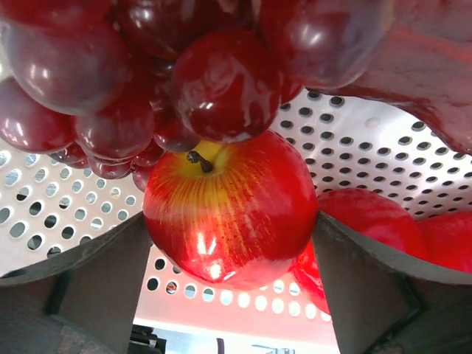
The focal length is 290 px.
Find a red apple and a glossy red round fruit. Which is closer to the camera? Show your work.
Red apple: pixel (231, 217), depth ≈ 10.6 cm
Glossy red round fruit: pixel (323, 40), depth ≈ 4.4 cm
Depths: 4.4 < 10.6
Closer: glossy red round fruit
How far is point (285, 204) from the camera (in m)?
0.11
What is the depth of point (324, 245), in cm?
12.7
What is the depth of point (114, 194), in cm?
18.8
